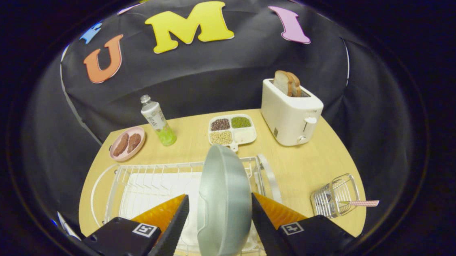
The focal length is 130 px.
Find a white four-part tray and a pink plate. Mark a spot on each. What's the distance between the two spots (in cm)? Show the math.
White four-part tray: at (232, 130), depth ≈ 45.8 cm
Pink plate: at (127, 144), depth ≈ 48.2 cm
Difference across the image ≈ 46.2 cm
Depth difference = 48.2 - 45.8 = 2.4 cm
Straight-line distance = √(difference across the image² + depth difference²) = √(46.2² + 2.4²) = 46.3 cm
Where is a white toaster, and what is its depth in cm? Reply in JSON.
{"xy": [291, 111], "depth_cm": 28.6}
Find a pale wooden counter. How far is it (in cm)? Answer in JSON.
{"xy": [301, 167], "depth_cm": 33.3}
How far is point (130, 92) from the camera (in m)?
0.47
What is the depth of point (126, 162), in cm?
41.7
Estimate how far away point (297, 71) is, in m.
0.42
